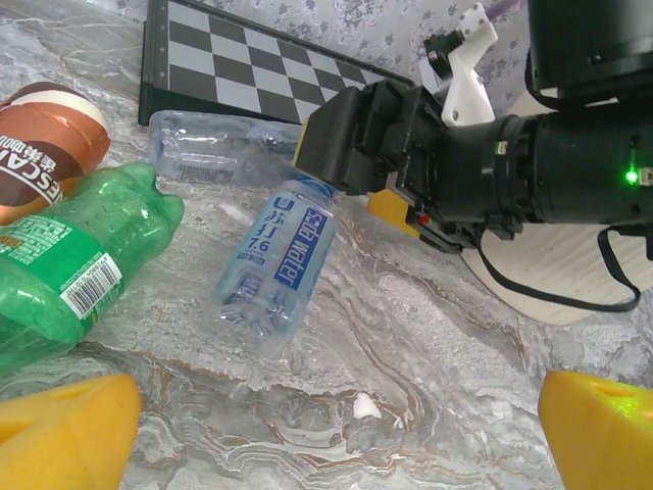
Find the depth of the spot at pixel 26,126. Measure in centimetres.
Close to 22.2 centimetres.
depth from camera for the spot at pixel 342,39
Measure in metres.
Looks like 0.525 metres.
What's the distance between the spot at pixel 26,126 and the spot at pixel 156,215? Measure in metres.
About 0.085 metres.
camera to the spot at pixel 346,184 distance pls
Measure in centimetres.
The camera is 22.2 centimetres from the spot at pixel 346,184.
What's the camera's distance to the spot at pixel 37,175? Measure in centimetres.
Depth: 21.5 centimetres.
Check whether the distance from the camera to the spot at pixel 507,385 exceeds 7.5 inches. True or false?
True
